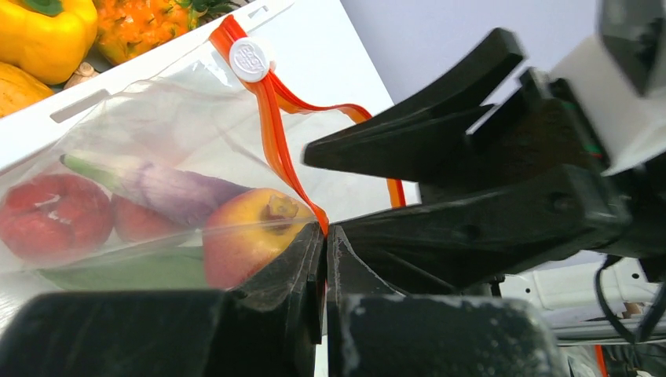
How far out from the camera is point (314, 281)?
0.308ft

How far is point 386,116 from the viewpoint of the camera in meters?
0.179

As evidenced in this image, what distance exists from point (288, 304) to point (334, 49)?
0.719 meters

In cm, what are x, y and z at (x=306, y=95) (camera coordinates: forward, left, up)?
(59.0, 5.4, 16.8)

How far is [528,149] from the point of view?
0.146m

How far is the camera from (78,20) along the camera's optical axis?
26.6cm

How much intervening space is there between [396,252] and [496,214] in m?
0.048

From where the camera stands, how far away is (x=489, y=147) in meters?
0.167

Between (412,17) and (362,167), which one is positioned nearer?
(362,167)

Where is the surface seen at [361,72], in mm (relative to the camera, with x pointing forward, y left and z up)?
(750, -53, 264)

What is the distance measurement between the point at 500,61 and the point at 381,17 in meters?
0.726

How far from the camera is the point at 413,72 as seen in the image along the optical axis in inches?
31.04

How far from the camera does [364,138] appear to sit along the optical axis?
17.9cm

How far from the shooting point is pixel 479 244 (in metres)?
0.132

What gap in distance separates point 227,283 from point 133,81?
0.536 feet

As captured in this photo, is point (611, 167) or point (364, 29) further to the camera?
point (364, 29)

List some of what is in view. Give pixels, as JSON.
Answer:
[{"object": "white slider", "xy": [250, 60]}]
